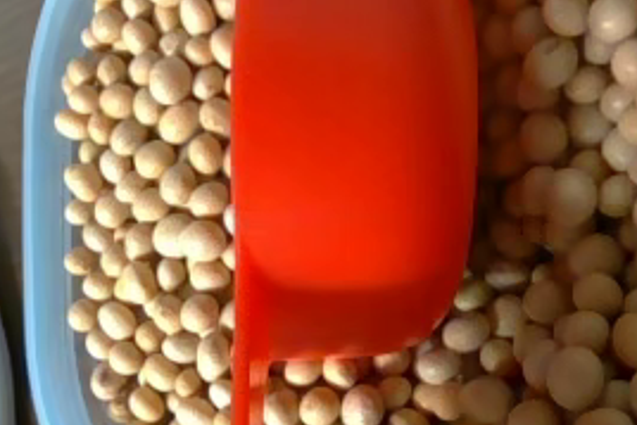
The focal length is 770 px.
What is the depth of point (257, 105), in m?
0.089
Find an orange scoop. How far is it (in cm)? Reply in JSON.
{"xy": [352, 115], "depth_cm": 8.9}
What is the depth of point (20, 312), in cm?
30.0
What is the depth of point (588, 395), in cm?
9.8
